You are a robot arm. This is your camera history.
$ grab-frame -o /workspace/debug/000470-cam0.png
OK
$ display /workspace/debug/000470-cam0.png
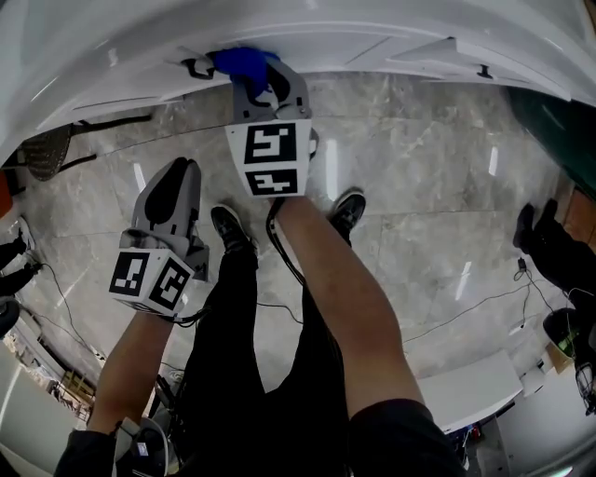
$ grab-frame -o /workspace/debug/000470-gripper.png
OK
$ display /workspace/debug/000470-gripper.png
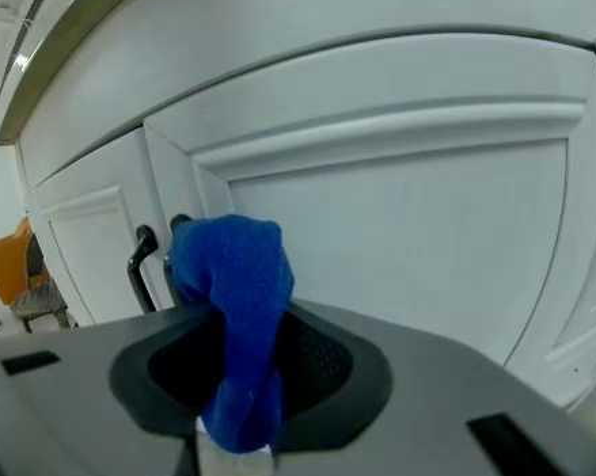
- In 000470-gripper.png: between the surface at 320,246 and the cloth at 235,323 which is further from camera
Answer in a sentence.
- The surface at 320,246 is the more distant one.
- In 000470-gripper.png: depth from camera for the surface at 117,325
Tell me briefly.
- 2 in or so.
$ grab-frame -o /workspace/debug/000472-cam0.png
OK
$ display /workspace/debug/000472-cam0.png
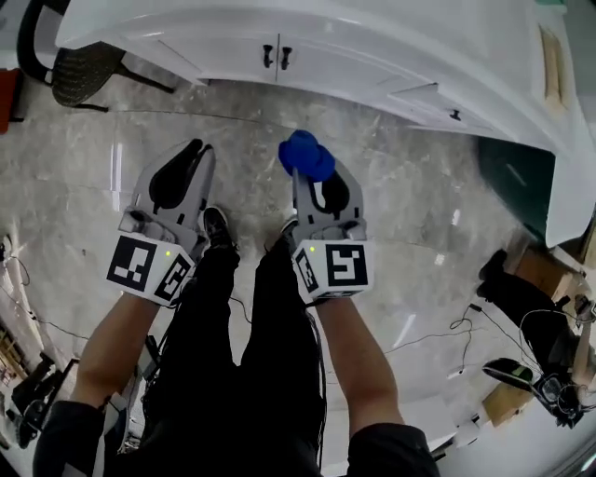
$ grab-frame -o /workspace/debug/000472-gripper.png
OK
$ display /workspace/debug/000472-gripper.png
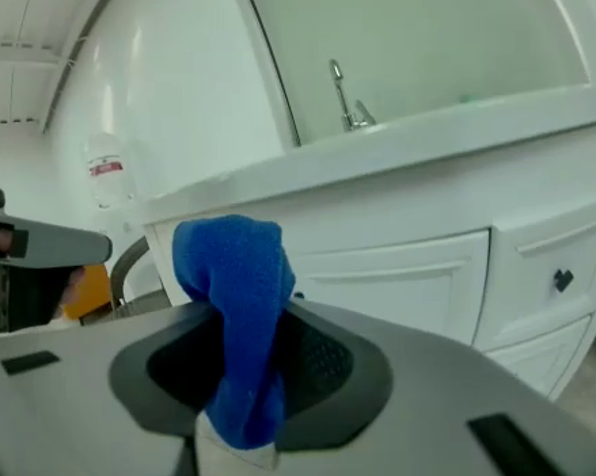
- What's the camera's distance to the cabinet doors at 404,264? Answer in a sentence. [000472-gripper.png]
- It's 11 in away.
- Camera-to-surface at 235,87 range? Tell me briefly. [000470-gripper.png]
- Roughly 3 in from the viewpoint.
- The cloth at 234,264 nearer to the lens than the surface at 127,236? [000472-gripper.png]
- yes
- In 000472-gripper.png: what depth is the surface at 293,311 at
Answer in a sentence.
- The camera is 4 in from the surface at 293,311.
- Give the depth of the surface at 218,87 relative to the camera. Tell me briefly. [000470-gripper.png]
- 3 in from the camera.
